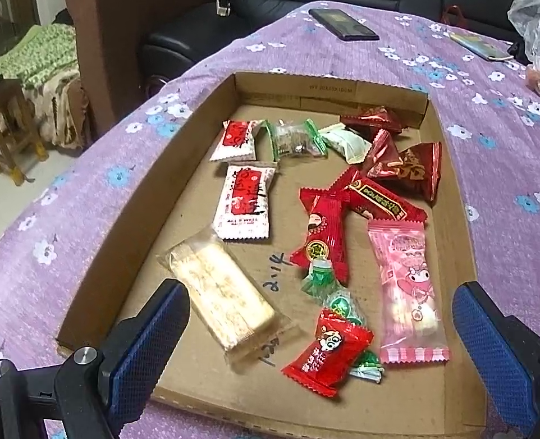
Query: Judging from the image, how far is the spot at (193,261) from the spot at (279,256) in inches? A rough figure will do.
Result: 2 inches
Query: The spot at (128,380) is how far from the camera in inches? A rough figure will do.
Result: 3 inches
Query: Identify whichever of the spot at (166,248) and the spot at (463,409) lies farther from the camera.
Result: the spot at (166,248)
Query: Say whether the spot at (311,254) is located less than 4 inches from the camera that shot this.
Result: nope
Query: What depth does the camera see the spot at (193,261) at in inches? A rough figure will do.
Result: 8 inches
Query: how far is the spot at (166,248) from the spot at (128,380) in real life
Answer in inches. A rough figure will do.
Result: 6 inches
Query: The spot at (103,77) vs the spot at (279,256), which is nearer the lens?
Result: the spot at (279,256)
